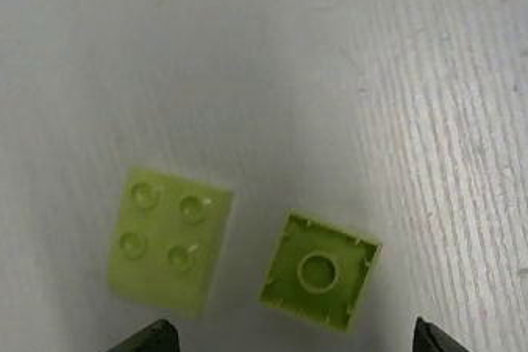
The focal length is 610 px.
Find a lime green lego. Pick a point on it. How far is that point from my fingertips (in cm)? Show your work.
Where the fingertips would meet: pixel (294, 335), depth: about 14.9 cm
Lime green lego: pixel (172, 218), depth: about 19.6 cm
Forward = object depth - fingertip depth = 19.6 - 14.9 = 4.7 cm
Right of the fingertips: about -4.1 cm
Down from the fingertips: about -3.2 cm
Distance = sqrt(forward^2 + right^2 + down^2) = sqrt(4.7^2 + (-4.1)^2 + (-3.2)^2) = 7.0 cm
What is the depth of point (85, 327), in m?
0.222
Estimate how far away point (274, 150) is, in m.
0.210
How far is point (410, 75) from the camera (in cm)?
20.5
